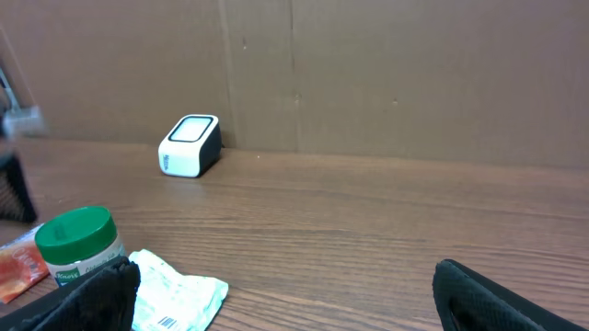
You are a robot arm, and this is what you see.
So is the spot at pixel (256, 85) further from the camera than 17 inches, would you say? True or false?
True
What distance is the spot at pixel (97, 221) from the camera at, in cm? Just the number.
30.3
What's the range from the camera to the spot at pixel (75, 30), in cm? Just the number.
69.1
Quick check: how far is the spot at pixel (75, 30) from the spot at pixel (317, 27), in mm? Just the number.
575
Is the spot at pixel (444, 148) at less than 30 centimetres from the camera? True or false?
False
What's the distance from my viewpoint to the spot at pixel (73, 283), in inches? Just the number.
2.8
